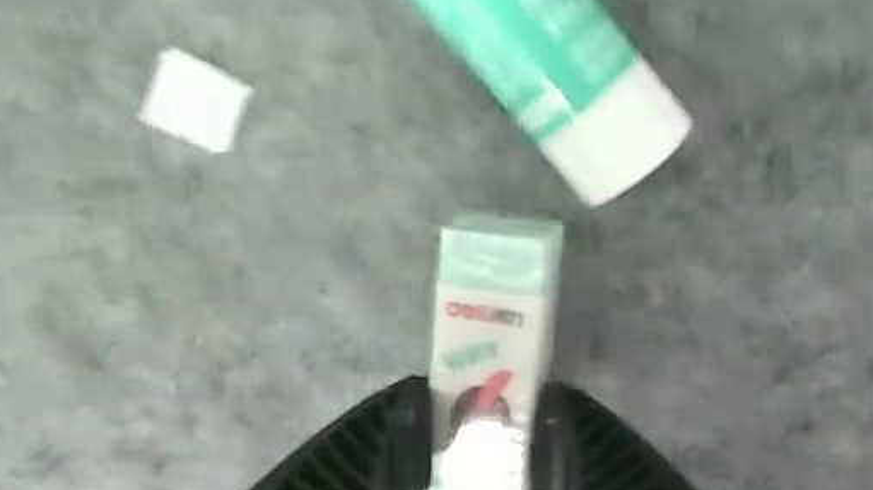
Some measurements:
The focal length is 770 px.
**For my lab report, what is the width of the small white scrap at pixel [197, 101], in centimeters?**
Around 1.7 centimeters across.

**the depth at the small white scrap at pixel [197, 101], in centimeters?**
Approximately 13.2 centimeters.

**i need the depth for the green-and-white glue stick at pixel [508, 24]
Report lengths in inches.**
4.4 inches.

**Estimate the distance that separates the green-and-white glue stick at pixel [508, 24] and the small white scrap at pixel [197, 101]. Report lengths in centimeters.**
Close to 5.7 centimeters.

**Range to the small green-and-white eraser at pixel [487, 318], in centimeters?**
The small green-and-white eraser at pixel [487, 318] sits about 12.1 centimeters away.

